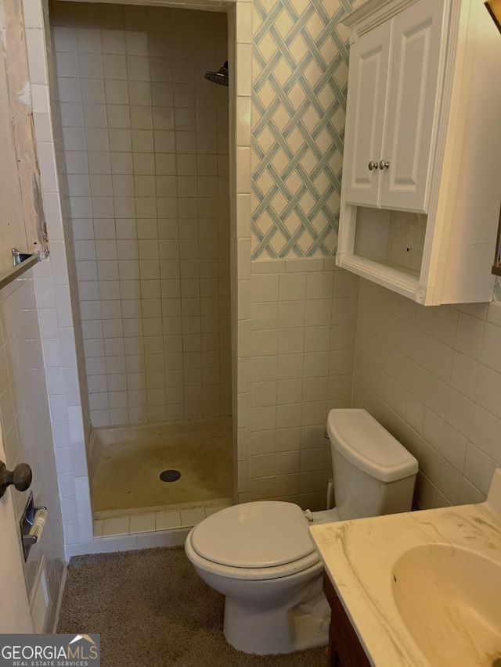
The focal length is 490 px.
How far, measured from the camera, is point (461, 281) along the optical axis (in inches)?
46.6

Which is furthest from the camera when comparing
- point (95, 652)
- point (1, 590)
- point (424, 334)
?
point (424, 334)

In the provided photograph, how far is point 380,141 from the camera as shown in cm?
135

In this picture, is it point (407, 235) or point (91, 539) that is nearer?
point (407, 235)

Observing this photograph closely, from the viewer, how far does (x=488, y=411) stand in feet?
4.04

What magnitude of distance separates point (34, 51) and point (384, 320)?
4.78 feet

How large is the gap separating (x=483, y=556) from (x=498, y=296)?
60 centimetres

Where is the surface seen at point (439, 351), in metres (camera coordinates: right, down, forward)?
(0.56, 0.05, 1.44)

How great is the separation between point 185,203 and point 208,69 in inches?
27.4

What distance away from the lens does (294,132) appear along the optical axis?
68.1 inches

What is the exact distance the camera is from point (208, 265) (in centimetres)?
283

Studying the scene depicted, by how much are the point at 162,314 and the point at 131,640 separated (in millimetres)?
1655

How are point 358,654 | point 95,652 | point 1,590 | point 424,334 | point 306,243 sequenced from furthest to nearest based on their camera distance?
point 306,243 > point 424,334 > point 95,652 > point 358,654 > point 1,590

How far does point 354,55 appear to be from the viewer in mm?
1488

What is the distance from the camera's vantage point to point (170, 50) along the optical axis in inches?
98.5

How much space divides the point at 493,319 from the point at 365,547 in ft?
2.05

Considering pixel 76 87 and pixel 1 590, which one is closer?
pixel 1 590

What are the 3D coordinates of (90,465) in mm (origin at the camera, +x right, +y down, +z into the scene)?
(-789, 652, 2406)

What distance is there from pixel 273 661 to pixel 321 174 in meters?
1.70

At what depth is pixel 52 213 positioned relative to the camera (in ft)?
5.48

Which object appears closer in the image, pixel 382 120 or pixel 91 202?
pixel 382 120

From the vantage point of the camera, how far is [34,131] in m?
1.58

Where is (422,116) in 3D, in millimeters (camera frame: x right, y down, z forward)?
(403, -509, 1145)
